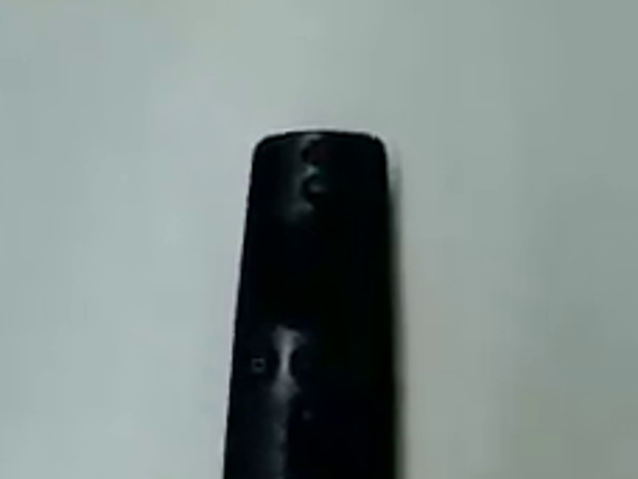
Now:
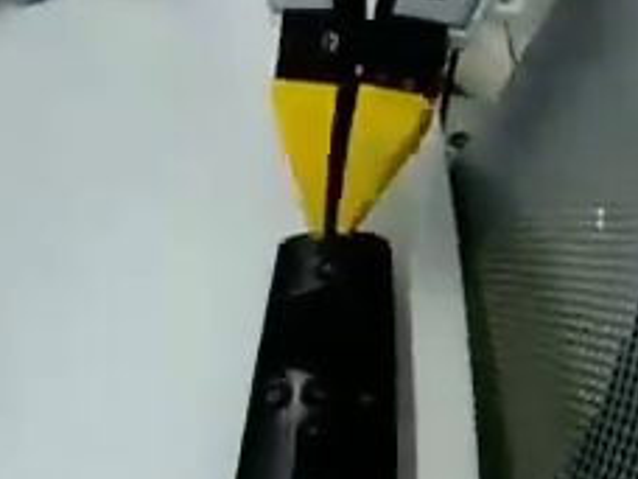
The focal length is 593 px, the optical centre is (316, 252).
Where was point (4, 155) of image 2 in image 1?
out of view
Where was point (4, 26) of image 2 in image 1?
out of view
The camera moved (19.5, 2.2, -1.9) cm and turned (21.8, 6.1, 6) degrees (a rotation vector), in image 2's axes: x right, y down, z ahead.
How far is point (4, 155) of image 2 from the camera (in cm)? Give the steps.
Same point in image 1: out of view, so can't triangulate
Depth: about 27.4 cm
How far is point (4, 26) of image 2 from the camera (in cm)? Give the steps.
Same point in image 1: out of view, so can't triangulate
Depth: about 45.5 cm
